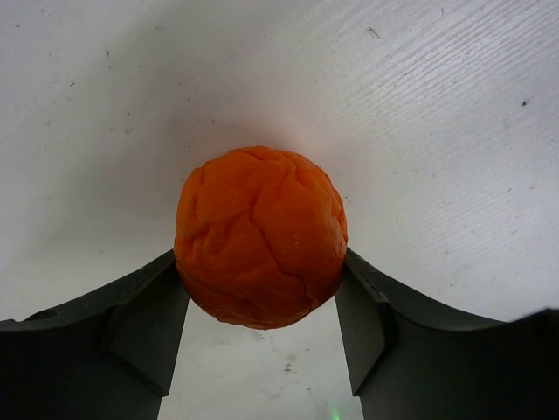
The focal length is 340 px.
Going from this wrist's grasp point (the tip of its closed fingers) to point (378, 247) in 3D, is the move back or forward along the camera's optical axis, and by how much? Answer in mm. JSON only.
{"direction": "forward", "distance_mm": 29}

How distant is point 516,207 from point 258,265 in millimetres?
146

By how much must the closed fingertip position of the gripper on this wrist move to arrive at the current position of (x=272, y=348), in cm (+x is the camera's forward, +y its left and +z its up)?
(7.3, -0.4, -7.1)

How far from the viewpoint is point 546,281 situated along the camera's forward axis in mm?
207

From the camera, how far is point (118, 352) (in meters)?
0.080

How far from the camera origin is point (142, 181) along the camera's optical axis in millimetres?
145

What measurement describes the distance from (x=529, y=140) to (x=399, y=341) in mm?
133

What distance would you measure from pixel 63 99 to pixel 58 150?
0.073 feet

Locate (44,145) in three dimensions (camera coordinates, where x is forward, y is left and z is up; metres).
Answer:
(0.133, 0.090, 0.027)

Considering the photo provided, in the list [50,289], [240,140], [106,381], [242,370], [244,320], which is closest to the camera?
[106,381]

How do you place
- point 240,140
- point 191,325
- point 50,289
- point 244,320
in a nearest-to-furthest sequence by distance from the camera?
point 244,320
point 240,140
point 50,289
point 191,325

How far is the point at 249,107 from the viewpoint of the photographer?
0.130 meters

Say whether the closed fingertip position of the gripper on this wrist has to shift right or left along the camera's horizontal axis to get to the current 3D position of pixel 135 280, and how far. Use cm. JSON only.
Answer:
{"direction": "left", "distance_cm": 3.7}

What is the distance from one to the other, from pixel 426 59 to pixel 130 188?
129 mm

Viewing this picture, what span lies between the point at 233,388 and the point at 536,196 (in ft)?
0.739

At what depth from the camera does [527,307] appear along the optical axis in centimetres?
22.1

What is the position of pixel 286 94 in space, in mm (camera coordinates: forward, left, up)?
(129, -5, 45)

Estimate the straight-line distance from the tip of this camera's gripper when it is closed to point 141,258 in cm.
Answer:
6.5

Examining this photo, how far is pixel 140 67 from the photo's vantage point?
4.69 inches

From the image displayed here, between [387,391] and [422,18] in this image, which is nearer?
[387,391]

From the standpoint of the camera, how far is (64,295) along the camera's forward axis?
182 mm

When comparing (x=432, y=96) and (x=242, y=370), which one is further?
(x=242, y=370)

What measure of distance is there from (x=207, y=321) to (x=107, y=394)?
0.128m

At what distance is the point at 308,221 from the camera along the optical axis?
10.5 centimetres

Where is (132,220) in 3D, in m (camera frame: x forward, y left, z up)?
(0.157, 0.065, -0.002)

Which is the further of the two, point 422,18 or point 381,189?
point 381,189

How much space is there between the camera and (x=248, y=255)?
0.103 metres
